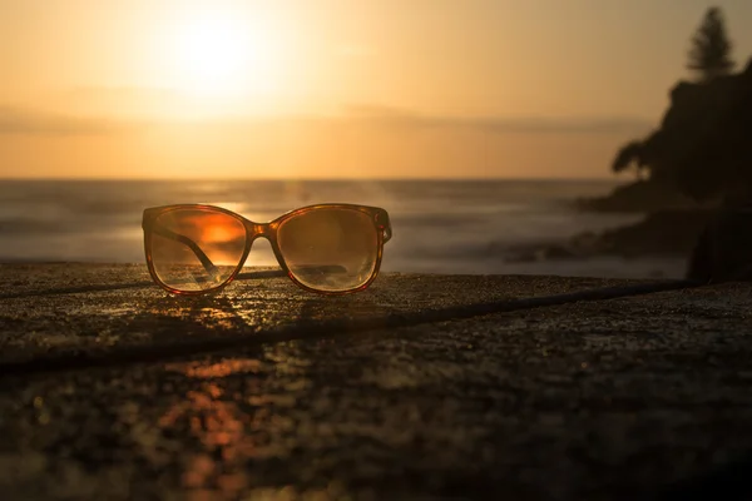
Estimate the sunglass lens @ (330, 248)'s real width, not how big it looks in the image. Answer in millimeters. approximately 60 mm
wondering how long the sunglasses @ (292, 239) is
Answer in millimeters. approximately 145 mm
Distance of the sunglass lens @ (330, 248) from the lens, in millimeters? approximately 788 mm
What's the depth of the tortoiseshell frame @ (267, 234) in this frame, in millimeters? approximately 794 mm
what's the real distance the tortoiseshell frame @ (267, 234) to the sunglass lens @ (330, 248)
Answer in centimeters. approximately 3.9 cm
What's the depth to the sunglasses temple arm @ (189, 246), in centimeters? approximately 79.0 cm
